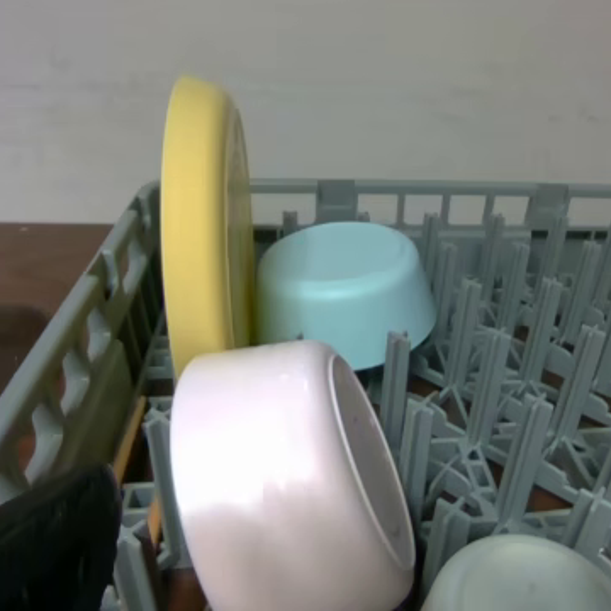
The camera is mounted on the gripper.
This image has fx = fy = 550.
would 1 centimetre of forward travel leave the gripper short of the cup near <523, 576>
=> yes
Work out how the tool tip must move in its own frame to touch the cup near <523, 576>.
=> right: 0.039 metres, down: 0.058 metres and forward: 0.033 metres
